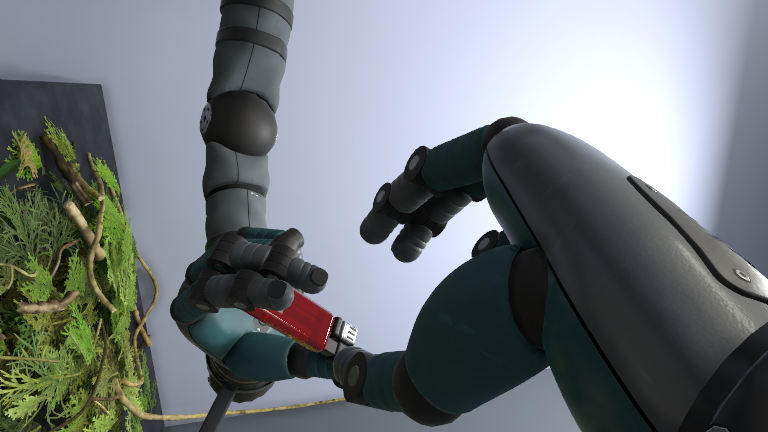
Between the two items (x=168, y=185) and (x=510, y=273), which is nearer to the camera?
(x=510, y=273)

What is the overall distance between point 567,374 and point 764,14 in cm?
144.1

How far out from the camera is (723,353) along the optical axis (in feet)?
0.217

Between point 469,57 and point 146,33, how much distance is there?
0.644 metres

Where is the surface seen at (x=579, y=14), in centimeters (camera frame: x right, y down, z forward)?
(43.2, -44.5, 101.3)

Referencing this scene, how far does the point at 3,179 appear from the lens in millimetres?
550

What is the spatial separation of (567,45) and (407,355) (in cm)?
107.5

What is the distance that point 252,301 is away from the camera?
20.1 cm

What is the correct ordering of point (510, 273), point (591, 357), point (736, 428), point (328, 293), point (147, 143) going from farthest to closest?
point (328, 293) > point (147, 143) > point (510, 273) > point (591, 357) > point (736, 428)

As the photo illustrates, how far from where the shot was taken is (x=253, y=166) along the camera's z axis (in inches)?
19.02

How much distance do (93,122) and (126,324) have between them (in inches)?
14.18

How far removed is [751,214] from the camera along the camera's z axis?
1245 millimetres

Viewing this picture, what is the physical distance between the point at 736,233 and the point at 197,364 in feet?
4.707

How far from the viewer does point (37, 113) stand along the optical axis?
63.5cm

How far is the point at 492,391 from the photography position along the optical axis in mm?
106

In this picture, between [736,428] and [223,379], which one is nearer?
[736,428]

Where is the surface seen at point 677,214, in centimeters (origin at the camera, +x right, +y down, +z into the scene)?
(6.0, 0.0, 9.4)

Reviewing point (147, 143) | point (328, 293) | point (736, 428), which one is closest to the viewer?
point (736, 428)

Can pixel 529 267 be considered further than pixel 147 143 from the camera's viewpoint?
No

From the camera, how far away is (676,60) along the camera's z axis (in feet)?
3.563

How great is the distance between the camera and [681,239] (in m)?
0.085

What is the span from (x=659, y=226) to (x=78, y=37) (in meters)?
1.027

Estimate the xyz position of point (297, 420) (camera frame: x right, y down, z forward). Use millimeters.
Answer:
(-204, 481, 1078)
